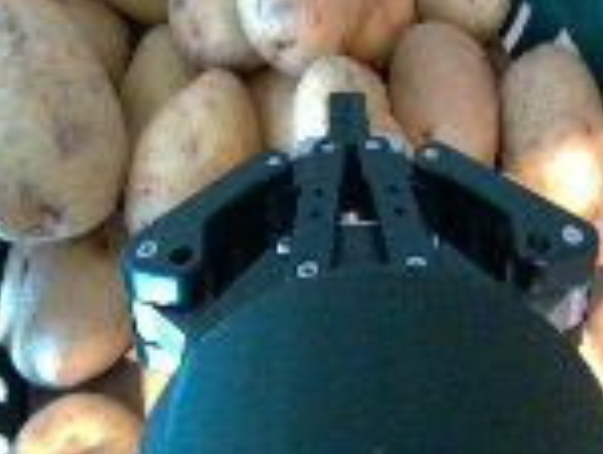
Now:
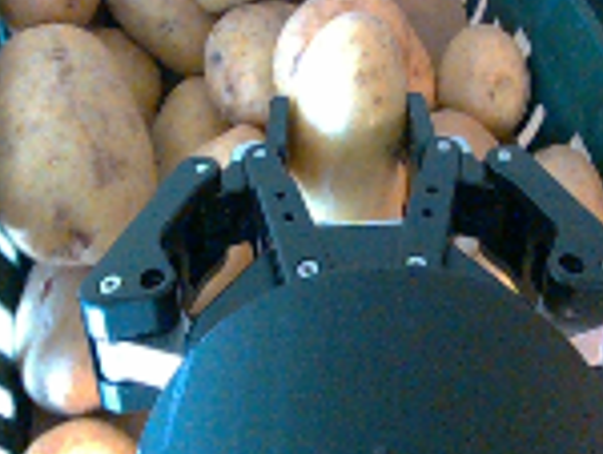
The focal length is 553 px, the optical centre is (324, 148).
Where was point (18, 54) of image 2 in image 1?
out of view
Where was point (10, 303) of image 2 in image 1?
out of view
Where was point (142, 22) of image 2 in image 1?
out of view
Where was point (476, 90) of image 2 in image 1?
out of view
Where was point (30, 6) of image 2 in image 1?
out of view
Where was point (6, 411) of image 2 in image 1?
out of view
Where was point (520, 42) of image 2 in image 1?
out of view
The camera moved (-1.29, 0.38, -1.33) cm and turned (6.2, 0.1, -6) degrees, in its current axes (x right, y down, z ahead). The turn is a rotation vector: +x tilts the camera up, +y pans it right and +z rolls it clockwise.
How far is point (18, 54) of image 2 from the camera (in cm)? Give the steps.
Same point in image 1: out of view, so can't triangulate
Depth by eye ~ 29.2 cm
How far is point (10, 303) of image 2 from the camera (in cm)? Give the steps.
Same point in image 1: out of view, so can't triangulate
Depth by eye ~ 29.1 cm
